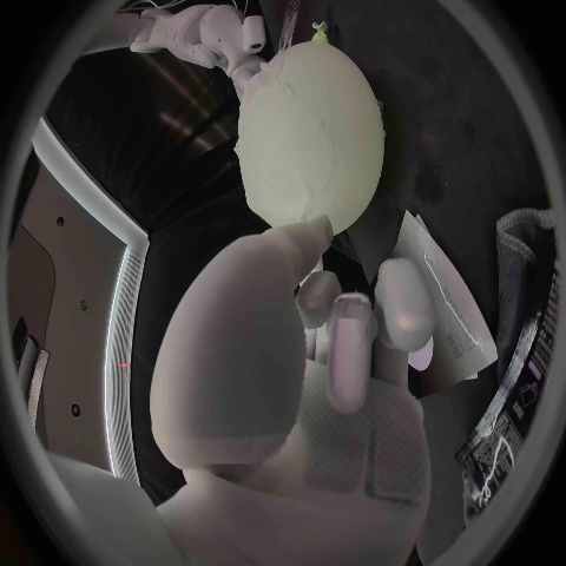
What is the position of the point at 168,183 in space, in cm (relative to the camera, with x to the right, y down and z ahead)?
(-112.9, -79.8, 120.2)

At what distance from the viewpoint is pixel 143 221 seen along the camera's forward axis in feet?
4.479

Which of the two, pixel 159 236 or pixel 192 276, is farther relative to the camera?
pixel 159 236

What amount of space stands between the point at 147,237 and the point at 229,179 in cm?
115.1

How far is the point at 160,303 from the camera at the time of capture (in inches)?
41.26

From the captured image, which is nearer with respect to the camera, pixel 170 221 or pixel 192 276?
pixel 192 276

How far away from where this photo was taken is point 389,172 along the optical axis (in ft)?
0.475

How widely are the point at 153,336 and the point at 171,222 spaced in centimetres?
99.8

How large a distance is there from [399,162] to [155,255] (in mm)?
1922

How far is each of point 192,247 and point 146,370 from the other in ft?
2.799

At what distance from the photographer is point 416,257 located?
5.16 inches

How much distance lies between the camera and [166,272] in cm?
115.1

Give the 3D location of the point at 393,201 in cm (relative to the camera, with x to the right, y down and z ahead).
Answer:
(13.2, -8.2, 15.7)

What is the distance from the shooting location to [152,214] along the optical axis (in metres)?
1.350

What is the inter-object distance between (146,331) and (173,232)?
2.590 feet

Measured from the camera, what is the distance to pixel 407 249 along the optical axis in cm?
14.1

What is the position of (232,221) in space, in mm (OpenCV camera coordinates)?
(-360, -364, 1067)

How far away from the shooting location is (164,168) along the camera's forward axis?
1087 millimetres

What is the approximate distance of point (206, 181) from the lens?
132.3cm

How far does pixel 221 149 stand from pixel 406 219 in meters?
1.522
